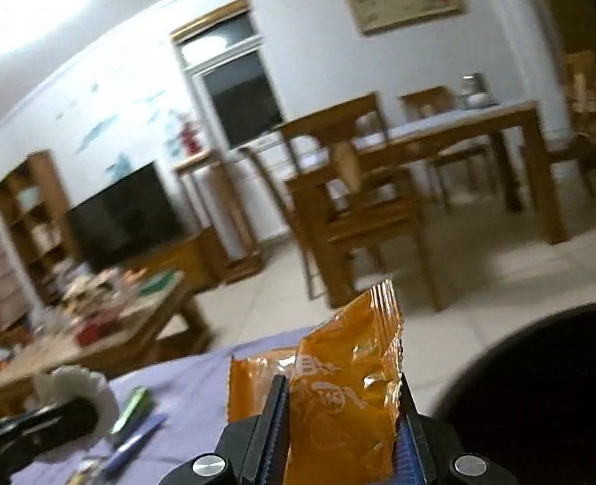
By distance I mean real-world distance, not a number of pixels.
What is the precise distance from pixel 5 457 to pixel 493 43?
3939mm

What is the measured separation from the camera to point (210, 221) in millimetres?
3501

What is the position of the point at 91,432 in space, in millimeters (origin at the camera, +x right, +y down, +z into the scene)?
(-114, 97, 181)

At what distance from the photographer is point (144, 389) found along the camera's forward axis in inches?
16.89

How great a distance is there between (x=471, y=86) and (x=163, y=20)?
108.96 inches

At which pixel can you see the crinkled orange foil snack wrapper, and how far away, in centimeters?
[341,413], 10.7 centimeters

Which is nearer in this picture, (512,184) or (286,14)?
(512,184)

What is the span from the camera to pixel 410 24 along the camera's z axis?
3.124 m

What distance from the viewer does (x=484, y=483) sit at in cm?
6.4

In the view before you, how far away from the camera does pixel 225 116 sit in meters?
3.598

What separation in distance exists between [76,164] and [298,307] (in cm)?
288.7

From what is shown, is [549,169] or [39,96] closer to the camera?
[549,169]

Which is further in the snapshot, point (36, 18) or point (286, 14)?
point (286, 14)

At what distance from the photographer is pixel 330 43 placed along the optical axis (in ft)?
10.722

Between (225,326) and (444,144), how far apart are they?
168.0 cm

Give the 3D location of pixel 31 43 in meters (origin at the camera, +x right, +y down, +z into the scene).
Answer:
(-2.340, -1.802, 2.693)

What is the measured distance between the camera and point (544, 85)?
272.7 cm

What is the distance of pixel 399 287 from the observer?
6.883 ft
